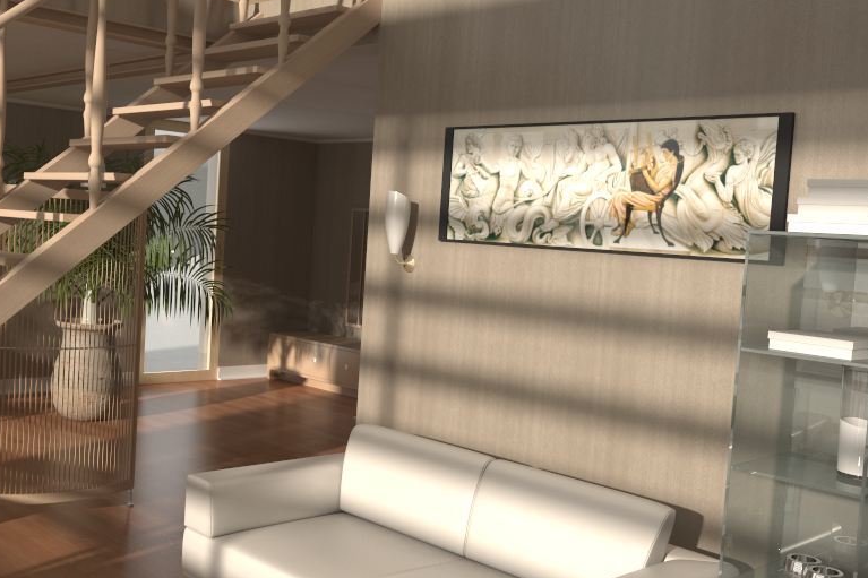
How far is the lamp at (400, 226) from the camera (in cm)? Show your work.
Edges: (398, 192), (405, 271)
True span ≈ 35.2 cm
Span in pixels = √((405 − 398)² + (271 − 192)²) = 79 px
Focal length ≈ 1000 px
Distance from the camera = focal length × true span ÷ span in pixels = 1000 × 35.2 ÷ 79 = 445.6 cm
